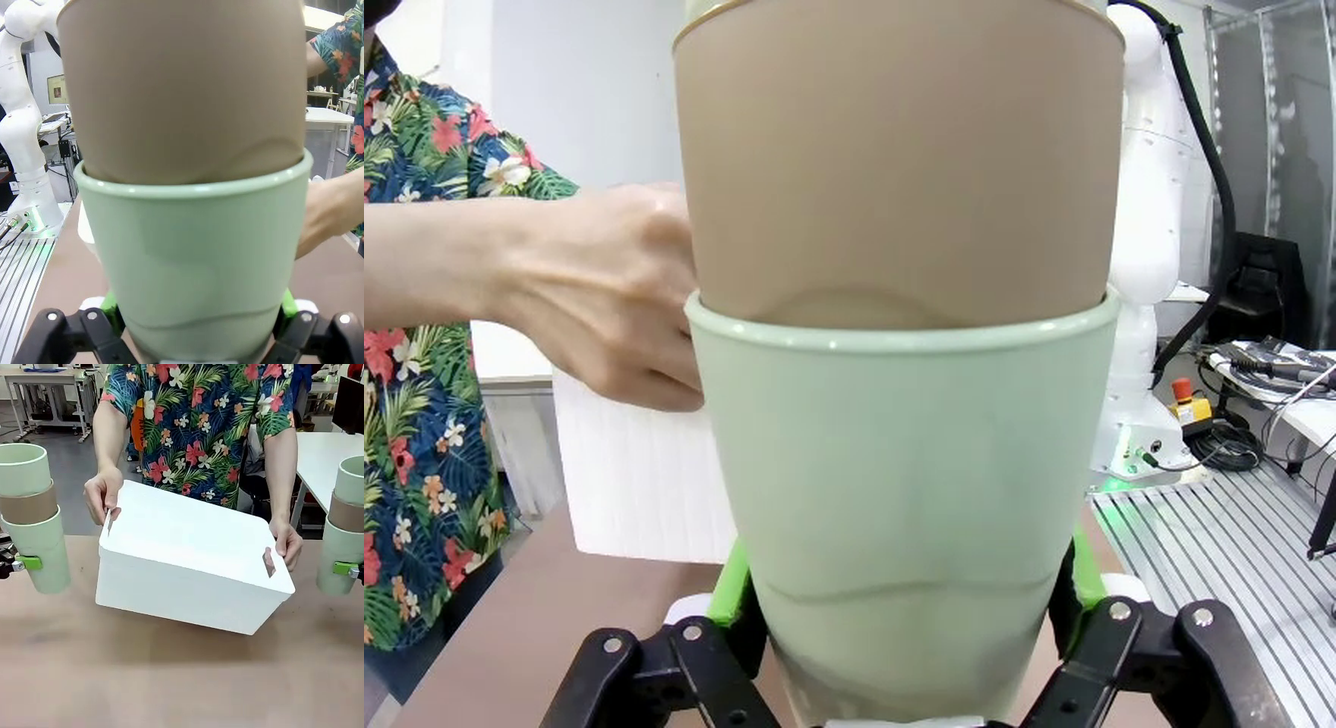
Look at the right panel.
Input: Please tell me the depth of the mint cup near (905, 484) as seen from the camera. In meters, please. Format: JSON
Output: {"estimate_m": 0.075}
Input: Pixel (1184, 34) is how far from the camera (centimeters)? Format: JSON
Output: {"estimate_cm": 292.2}
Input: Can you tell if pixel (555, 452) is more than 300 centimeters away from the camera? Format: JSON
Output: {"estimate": false}
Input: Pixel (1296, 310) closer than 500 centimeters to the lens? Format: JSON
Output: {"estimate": true}
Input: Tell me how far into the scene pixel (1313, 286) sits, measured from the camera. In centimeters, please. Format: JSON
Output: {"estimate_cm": 227.7}
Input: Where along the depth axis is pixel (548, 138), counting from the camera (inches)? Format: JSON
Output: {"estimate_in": 72.7}
